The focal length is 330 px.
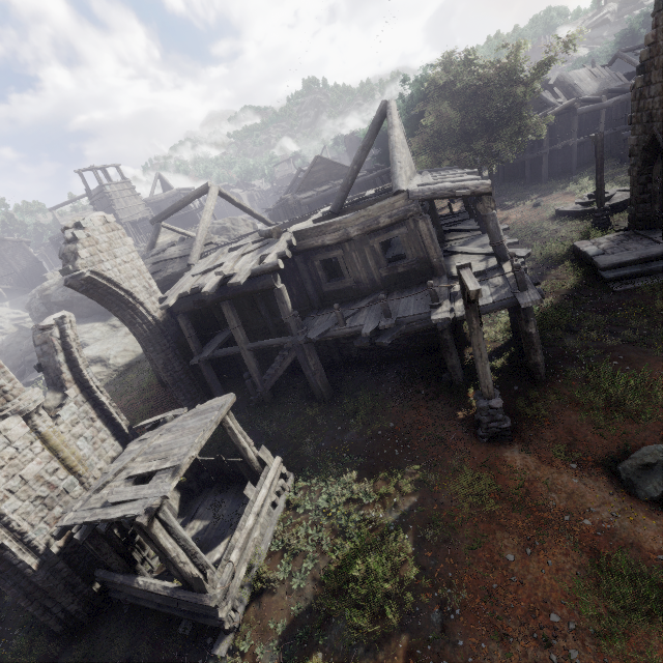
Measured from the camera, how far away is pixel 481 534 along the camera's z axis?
674 cm

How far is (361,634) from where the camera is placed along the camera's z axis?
5.95m

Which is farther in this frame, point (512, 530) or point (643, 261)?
point (643, 261)

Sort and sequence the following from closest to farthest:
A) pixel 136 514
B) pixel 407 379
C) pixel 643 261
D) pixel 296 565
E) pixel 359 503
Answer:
pixel 136 514
pixel 296 565
pixel 359 503
pixel 407 379
pixel 643 261

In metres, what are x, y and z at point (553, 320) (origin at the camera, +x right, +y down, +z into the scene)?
(7.97, -0.39, 11.88)

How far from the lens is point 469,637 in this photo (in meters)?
5.46

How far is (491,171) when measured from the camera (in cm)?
2334

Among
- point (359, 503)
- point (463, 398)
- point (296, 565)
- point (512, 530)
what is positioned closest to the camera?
point (512, 530)

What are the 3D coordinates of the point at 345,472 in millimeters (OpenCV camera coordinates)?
(387, 3916, 9180)

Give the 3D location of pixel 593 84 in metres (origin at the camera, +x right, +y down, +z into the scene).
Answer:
(24.08, -22.74, 30.52)

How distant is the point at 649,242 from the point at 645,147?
12.2 feet

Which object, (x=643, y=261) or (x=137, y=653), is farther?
(x=643, y=261)

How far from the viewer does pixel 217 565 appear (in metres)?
7.66

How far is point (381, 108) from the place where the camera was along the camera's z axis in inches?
517

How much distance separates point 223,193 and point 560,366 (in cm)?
1668

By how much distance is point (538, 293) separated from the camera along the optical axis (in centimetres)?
841

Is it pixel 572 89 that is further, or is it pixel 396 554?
pixel 572 89

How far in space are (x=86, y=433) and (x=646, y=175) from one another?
22291mm

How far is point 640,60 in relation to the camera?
1234 cm

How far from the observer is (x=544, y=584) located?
578 cm

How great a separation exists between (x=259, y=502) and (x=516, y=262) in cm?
888

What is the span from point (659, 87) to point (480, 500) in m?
15.6

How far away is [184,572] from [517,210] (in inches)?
1159
